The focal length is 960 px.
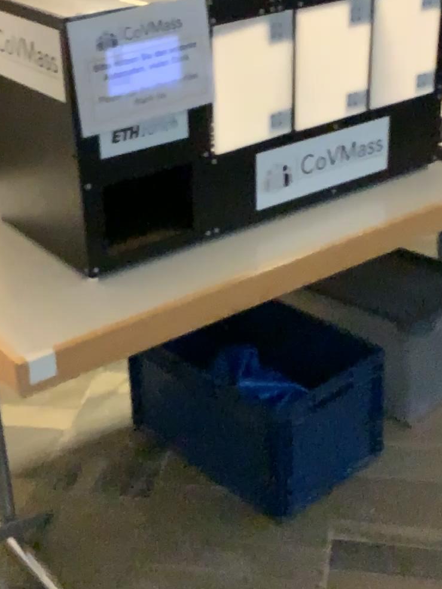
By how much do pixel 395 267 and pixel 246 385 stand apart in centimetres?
59

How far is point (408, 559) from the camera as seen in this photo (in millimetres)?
2217

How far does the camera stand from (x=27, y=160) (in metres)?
1.93

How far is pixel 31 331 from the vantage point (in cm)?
170

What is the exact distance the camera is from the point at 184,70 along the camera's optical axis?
1811 millimetres

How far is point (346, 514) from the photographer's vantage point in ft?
7.75

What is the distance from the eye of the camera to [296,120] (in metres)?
2.05

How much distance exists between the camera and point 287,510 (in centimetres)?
234

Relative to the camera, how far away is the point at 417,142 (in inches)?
92.0

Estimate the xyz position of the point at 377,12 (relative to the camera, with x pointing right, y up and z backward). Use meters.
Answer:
(0.34, 0.62, -2.09)

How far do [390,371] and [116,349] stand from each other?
104 cm

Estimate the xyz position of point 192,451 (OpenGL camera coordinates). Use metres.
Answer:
(-0.07, -0.41, -2.54)

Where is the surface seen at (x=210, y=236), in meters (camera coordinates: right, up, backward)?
(-0.02, 0.12, -2.03)

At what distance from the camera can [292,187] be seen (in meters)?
2.11
